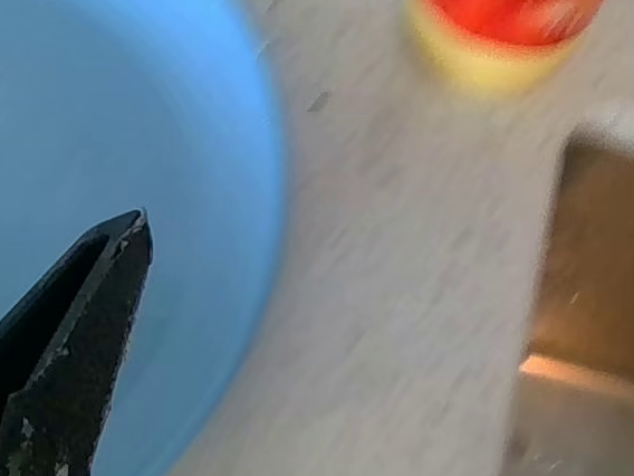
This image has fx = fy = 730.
If you stretched a string from pixel (132, 417) straight to pixel (573, 134), how long would it be in centimeters? Roughly is fine.
Roughly 15 cm.
how far is it pixel (365, 287) to pixel (164, 146)
Answer in centimeters. Roughly is fine.
Roughly 6 cm.
Looking at this photo, would you say pixel (164, 146) is nearer to the camera than pixel (573, 134)? Yes or no?
Yes.
quick q: pixel (582, 93) farther from cam than pixel (132, 417)? Yes or no?
Yes.
What's the camera depth reading for pixel (365, 287) in centimeters? Roughly is fine.
Roughly 20 cm.
Give me the direct distance from pixel (409, 475) to pixel (468, 236). Answer in centimeters. Roughly is fine.
Roughly 7 cm.
Quick one: depth of pixel (468, 236) in centimeters? Roughly is fine.
Roughly 20 cm.
